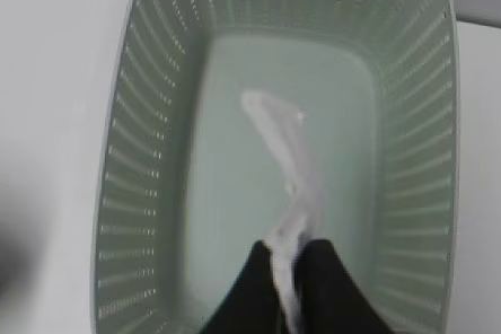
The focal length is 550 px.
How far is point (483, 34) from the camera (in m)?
0.347
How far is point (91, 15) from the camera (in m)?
0.327
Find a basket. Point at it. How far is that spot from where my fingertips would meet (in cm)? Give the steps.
Where the fingertips would meet: at (294, 284), depth ~ 12.1 cm
Basket: at (117, 177), depth ~ 25.2 cm
Ahead = object depth - fingertip depth = 25.2 - 12.1 = 13.1 cm
Right of the fingertips ~ -8.2 cm
Down from the fingertips ~ -2.1 cm
Total distance = sqrt(ahead**2 + right**2 + down**2) = sqrt(13.1**2 + (-8.2)**2 + (-2.1)**2) = 15.6 cm
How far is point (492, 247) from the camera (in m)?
0.324
